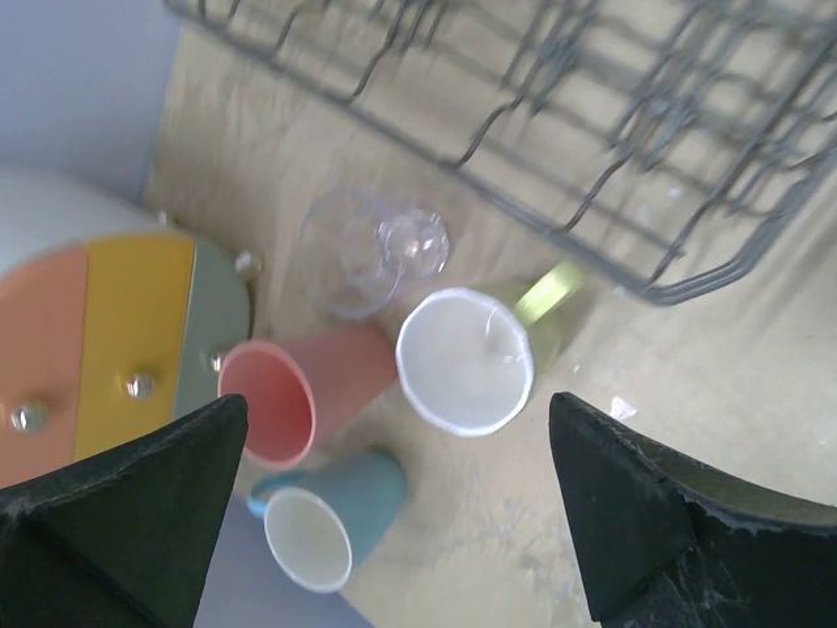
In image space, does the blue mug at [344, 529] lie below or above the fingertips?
below
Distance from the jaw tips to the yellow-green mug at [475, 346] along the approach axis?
15.0 centimetres
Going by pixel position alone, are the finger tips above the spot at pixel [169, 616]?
yes
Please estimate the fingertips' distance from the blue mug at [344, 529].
25.3 centimetres
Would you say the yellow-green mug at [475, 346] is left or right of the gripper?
right
